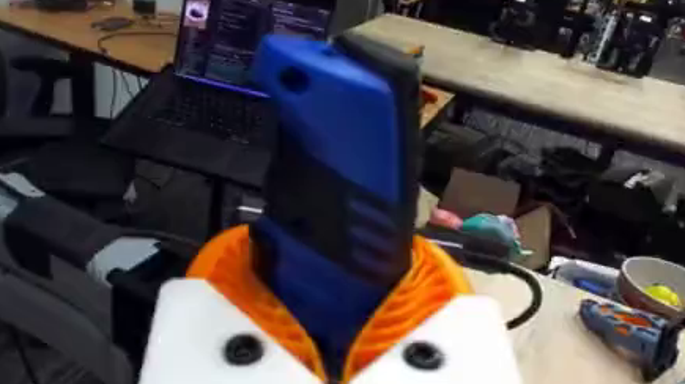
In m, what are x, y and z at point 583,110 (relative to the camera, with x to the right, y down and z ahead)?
(0.833, -0.282, 2.035)

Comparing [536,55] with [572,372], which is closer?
[572,372]

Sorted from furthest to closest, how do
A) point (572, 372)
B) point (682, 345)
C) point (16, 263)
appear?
point (682, 345) → point (572, 372) → point (16, 263)

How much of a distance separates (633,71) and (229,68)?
6.951ft

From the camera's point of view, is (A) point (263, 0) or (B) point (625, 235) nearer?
(A) point (263, 0)

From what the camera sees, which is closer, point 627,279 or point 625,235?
point 627,279

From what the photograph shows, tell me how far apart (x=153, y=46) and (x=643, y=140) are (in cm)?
161.7

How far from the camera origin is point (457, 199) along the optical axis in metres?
1.172

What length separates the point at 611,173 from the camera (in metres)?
2.658

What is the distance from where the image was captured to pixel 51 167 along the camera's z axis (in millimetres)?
1589

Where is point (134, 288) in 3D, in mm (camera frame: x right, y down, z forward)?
(-137, 64, 373)

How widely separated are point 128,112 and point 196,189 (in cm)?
149.3

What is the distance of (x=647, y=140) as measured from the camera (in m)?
1.924

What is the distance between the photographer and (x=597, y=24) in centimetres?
458.7

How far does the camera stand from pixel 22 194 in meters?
0.444

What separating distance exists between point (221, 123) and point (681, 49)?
6148mm

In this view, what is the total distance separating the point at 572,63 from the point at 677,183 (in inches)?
45.20

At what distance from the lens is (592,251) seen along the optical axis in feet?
7.859

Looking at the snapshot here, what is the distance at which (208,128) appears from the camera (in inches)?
42.27

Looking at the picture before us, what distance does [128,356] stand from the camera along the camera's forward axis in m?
0.398

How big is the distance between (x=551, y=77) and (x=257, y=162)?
5.633 feet

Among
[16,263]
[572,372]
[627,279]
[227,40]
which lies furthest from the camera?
[227,40]

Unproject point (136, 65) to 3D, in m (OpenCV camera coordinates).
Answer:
(-0.597, -0.367, 1.639)
